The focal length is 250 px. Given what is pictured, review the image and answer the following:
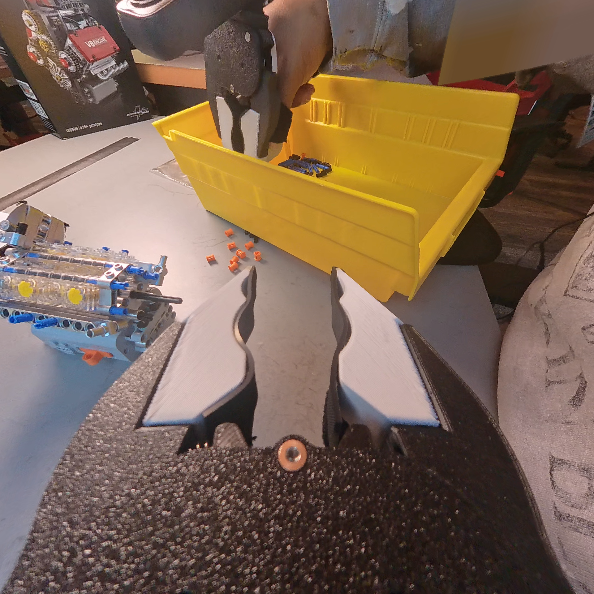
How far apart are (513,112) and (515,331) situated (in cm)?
20.1

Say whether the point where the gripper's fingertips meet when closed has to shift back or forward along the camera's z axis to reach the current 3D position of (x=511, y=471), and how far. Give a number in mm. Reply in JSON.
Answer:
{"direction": "back", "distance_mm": 99}

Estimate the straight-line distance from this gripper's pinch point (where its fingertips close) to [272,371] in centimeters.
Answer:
8.3

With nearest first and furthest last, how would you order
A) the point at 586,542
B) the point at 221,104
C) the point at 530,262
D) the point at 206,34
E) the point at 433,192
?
the point at 586,542, the point at 206,34, the point at 221,104, the point at 433,192, the point at 530,262

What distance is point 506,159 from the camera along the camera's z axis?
882 millimetres

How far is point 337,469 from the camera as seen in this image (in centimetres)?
5.0

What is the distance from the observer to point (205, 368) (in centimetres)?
7.6

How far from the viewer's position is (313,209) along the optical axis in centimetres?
18.9

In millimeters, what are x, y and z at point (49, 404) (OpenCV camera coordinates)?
(-168, 73, 169)

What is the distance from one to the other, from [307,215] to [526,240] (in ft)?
6.393

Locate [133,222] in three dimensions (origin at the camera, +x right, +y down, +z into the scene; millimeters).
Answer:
(-204, -93, 311)

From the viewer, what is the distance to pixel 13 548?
0.124 meters

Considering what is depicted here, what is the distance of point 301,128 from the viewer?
1.221 ft

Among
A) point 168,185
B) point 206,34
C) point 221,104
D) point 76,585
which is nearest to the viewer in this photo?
point 76,585

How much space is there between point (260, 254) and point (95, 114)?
52.9 cm

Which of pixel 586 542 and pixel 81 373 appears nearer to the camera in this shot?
pixel 586 542

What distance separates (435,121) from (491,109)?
50mm

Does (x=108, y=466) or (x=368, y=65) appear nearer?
(x=108, y=466)

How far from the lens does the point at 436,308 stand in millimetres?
236

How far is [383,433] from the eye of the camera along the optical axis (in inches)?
2.52

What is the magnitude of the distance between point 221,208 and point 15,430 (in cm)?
25.0

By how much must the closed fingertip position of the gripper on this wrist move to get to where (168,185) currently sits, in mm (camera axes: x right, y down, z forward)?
(-193, -154, 223)

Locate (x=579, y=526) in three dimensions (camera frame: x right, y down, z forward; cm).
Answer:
(13.0, 10.5, 11.4)

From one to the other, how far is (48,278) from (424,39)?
1.189ft

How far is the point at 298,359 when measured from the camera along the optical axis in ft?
0.647

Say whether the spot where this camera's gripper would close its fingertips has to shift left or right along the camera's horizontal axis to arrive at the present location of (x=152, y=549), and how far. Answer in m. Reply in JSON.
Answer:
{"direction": "left", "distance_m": 0.023}
